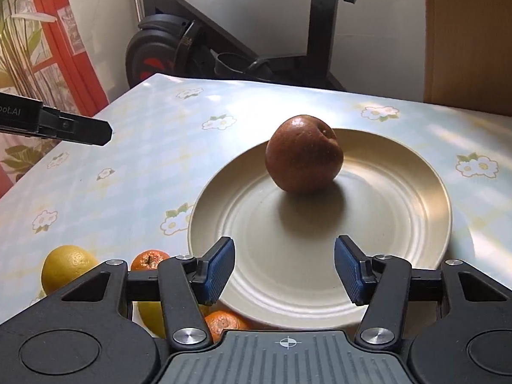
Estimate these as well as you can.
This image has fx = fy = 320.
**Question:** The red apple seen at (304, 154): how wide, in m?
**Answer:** About 0.059 m

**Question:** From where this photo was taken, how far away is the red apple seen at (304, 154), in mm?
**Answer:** About 239 mm

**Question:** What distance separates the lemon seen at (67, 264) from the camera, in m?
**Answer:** About 0.190 m

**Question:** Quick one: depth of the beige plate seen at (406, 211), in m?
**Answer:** About 0.235 m

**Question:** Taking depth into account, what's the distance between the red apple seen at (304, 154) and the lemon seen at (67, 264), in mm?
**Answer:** About 200 mm

